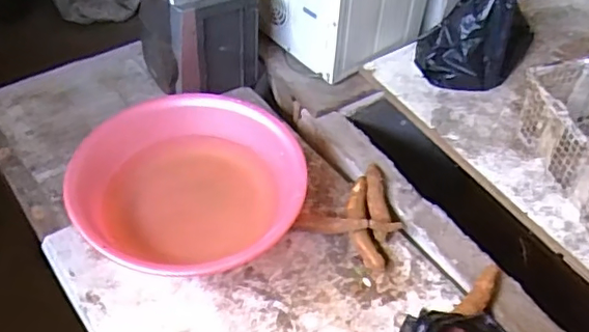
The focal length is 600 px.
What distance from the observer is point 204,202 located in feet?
3.80

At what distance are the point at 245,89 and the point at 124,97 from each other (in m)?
0.28

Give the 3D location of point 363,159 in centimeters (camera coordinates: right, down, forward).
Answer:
(14.9, -1.5, 130.0)

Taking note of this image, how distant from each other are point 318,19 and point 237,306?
64.2cm

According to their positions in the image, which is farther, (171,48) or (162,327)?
(171,48)

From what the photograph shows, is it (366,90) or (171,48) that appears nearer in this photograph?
(171,48)

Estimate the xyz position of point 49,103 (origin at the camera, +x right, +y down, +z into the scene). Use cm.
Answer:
(-57.1, -14.6, 140.1)

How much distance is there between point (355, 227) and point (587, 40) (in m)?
0.88

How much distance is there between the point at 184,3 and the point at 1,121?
0.49 metres

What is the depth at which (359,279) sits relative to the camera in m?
1.08

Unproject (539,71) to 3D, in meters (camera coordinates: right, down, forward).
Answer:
(0.476, -0.184, 1.167)

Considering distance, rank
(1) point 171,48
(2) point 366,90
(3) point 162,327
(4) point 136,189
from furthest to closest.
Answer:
1. (2) point 366,90
2. (1) point 171,48
3. (4) point 136,189
4. (3) point 162,327

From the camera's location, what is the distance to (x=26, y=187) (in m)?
1.20

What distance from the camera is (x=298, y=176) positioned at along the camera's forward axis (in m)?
1.09

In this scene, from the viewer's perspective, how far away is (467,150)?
1241 millimetres

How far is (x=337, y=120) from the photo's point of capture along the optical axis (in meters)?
1.34

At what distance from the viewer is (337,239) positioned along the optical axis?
113.9cm

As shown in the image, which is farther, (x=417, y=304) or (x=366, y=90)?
(x=366, y=90)

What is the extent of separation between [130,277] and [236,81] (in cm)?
55.4

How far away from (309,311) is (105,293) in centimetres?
35.3

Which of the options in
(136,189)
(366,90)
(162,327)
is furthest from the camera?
(366,90)

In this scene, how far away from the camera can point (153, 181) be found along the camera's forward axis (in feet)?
3.76

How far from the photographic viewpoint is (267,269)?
1.09m
